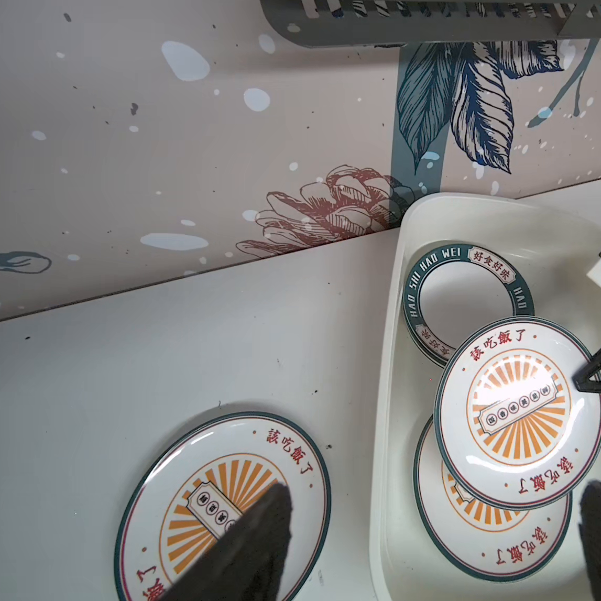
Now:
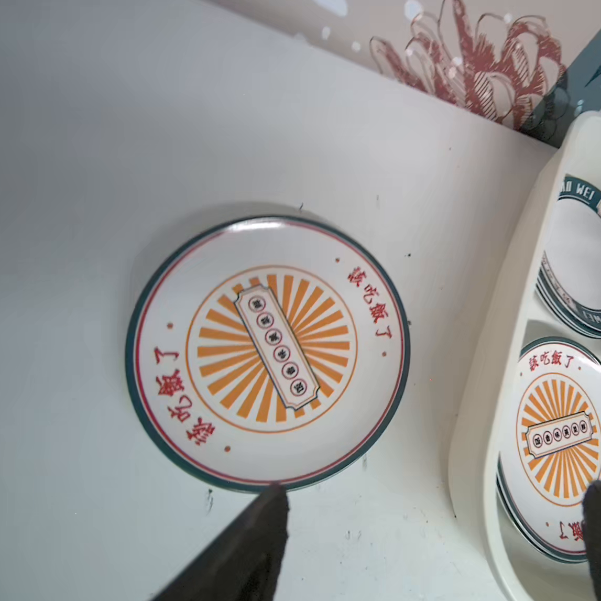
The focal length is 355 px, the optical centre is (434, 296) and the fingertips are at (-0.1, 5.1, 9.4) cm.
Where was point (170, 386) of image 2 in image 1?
[154, 593]
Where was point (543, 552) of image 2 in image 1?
[492, 580]
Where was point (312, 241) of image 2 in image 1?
[231, 430]
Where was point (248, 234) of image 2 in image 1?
[184, 451]
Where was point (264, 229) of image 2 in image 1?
[194, 440]
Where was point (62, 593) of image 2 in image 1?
out of view
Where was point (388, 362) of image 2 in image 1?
[315, 490]
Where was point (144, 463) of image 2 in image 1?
out of view
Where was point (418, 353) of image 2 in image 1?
[340, 467]
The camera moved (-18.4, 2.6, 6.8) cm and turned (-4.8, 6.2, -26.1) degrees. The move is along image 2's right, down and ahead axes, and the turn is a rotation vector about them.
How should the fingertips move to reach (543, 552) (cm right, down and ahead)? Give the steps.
In image 1: (492, 580)
Lens distortion: small
Corrected for the turn = (492, 580) rotated by (4.8, -6.2, 26.1) degrees = (335, 525)
Parallax in x = 335 - 543 = -208 px
Pixels from centre = 335 - 434 = -99 px
Depth = (focal length * move right - pixels from centre * move ahead) / parallax = (355 * (-18.4) - (-99) * 6.8) / (-208) = (-6532 - (-673.2)) / (-208) = -5858.8 / (-208) = 28.2 cm
Right of the camera: about 8.7 cm
Down from the camera: about 19.1 cm
From the fingertips = (right, down, depth) - fingertips = (8.7, 19.1, 28.2) - (-0.1, 5.1, 9.4) = (8.8, 14.0, 18.8) cm
If I closed now, would that point be between the fingertips? no
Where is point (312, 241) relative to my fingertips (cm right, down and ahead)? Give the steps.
In image 1: (231, 430)
Lens distortion: small
Corrected for the turn = (231, 430) rotated by (4.8, -6.2, 26.1) degrees = (146, 290)
Parallax in x = 146 - 312 = -166 px
Pixels from centre = 146 - 434 = -288 px
Depth = (focal length * move right - pixels from centre * move ahead) / parallax = (355 * (-18.4) - (-288) * 6.8) / (-166) = (-6532 - (-1958.4)) / (-166) = -4573.6 / (-166) = 27.6 cm
Right of the camera: about -9.5 cm
Down from the camera: about -4.0 cm
From the fingertips = (right, down, depth) - fingertips = (-9.5, -4.0, 27.6) - (-0.1, 5.1, 9.4) = (-9.4, -9.1, 18.2) cm
If I closed now, would that point be between the fingertips? no
